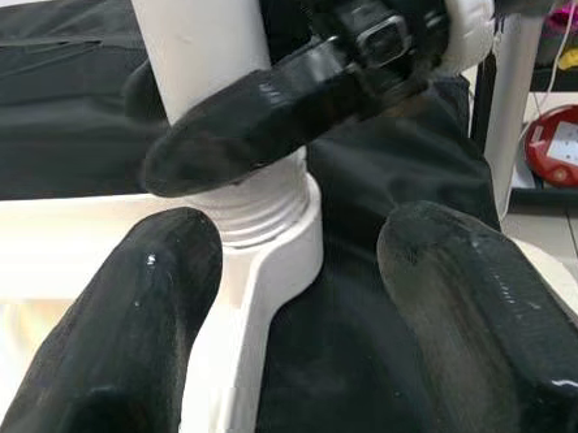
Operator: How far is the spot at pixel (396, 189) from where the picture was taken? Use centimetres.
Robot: About 24 centimetres
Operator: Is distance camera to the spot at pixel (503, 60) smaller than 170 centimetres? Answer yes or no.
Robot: Yes
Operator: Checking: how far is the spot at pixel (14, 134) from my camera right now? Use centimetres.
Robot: About 31 centimetres
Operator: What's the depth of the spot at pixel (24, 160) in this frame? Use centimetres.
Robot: About 29 centimetres
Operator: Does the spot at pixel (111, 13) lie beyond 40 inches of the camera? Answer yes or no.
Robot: No
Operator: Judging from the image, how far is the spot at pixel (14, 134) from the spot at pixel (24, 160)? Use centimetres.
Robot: About 3 centimetres
